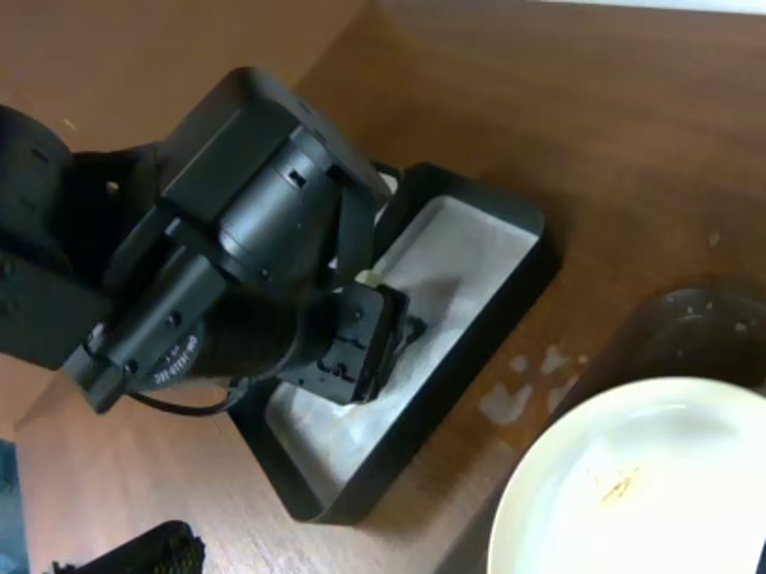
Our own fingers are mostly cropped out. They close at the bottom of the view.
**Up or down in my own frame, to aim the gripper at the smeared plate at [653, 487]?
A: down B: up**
A

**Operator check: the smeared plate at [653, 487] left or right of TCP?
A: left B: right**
B

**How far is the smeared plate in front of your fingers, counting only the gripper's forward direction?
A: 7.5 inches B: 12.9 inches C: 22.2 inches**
A

